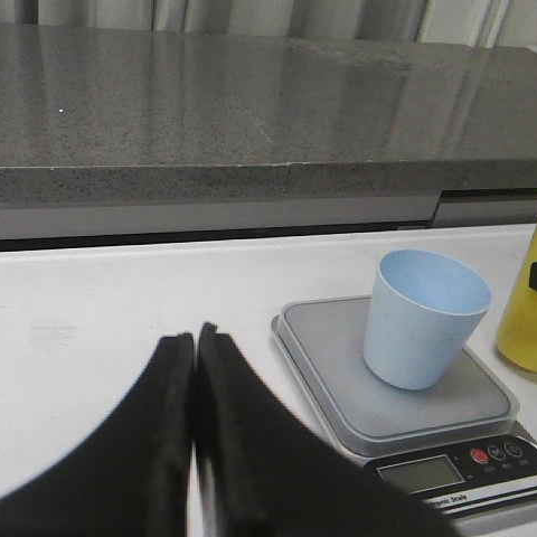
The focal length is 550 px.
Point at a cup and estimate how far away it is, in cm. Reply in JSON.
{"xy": [403, 349], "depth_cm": 38.3}
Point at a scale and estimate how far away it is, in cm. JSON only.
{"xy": [448, 442], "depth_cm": 38.5}
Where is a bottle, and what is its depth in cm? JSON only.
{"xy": [525, 327], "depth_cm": 45.8}
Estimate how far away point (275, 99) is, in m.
0.770
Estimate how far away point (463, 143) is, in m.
0.681
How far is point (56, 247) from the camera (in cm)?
59.2
